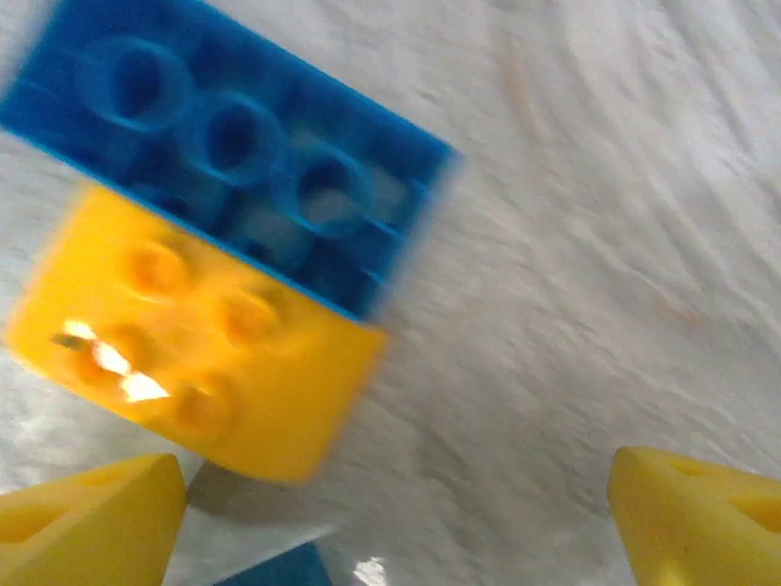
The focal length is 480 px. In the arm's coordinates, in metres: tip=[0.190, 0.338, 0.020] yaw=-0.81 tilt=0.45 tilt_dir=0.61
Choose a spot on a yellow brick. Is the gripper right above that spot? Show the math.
Yellow brick: pixel (195, 336)
Spot straight below the gripper: (395, 463)
Error right in the picture ≈ -0.033 m
Error up in the picture ≈ 0.030 m
Picture right, in the arm's axes = (cos(yaw), sin(yaw)) = (cos(-0.81), sin(-0.81)) = (0.689, -0.724)
Picture up, in the arm's axes = (-sin(yaw), cos(yaw)) = (0.724, 0.689)
Move = error right · picture right + error up · picture up = -0.033 · (0.689, -0.724) + 0.030 · (0.724, 0.689) = (-0.001, 0.045) m
Goal = tip + move = (0.190, 0.338) + (-0.001, 0.045) = (0.189, 0.383) m
Length of the move = √((-0.001)² + 0.045²) = 0.045 m
Lined up (within 0.02 m)? 0.045 ≥ 0.02, so no
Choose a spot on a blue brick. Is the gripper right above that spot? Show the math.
Blue brick: pixel (226, 153)
Spot straight below the gripper: (395, 463)
Error right in the picture ≈ -0.028 m
Error up in the picture ≈ 0.059 m
Picture right, in the arm's axes = (cos(yaw), sin(yaw)) = (cos(-0.81), sin(-0.81)) = (0.689, -0.724)
Picture up, in the arm's axes = (-sin(yaw), cos(yaw)) = (0.724, 0.689)
Move = error right · picture right + error up · picture up = -0.028 · (0.689, -0.724) + 0.059 · (0.724, 0.689) = (0.023, 0.061) m
Goal = tip + move = (0.190, 0.338) + (0.023, 0.061) = (0.213, 0.399) m
Length of the move = √(0.023² + 0.061²) = 0.065 m
Lined up (within 0.02 m)? 0.065 ≥ 0.02, so no
